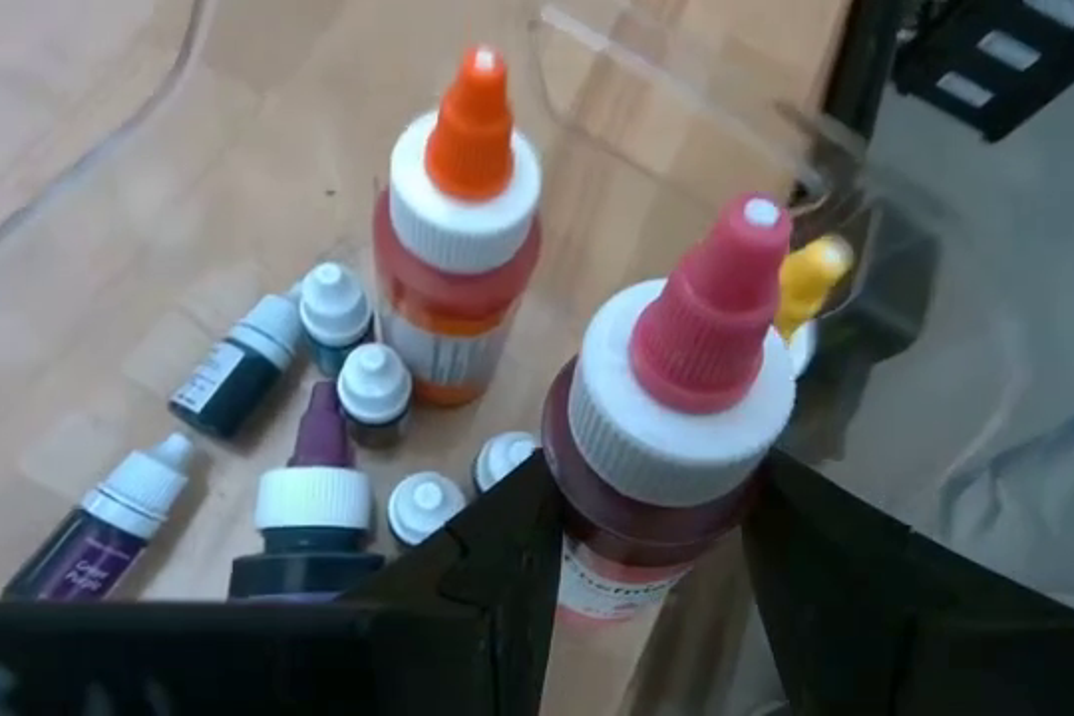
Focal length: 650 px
Under the rule 'ignore the white cap at column 374, row 380 unless it is the nearer of it and the small red bottle at column 675, row 388 to the lens', is the white cap at column 374, row 380 ignored?
1: yes 2: no

1

Seen from the camera, does reaching the small red bottle at column 675, row 388 from its left put the hand between the white cap at column 374, row 380 and the small red bottle at column 675, row 388?
1: yes 2: no

1

A mislabeled point sits on the white cap at column 374, row 380 although it was supposed to mark the small red bottle at column 675, row 388. Is the mistake an offset to the right or left?
1: right 2: left

2

A robot ignoring depth compares the image sizes of the small red bottle at column 675, row 388 and the white cap at column 374, row 380. Would it underestimate or overestimate the true size of the small red bottle at column 675, row 388 relative to the white cap at column 374, row 380?
1: overestimate 2: underestimate

1

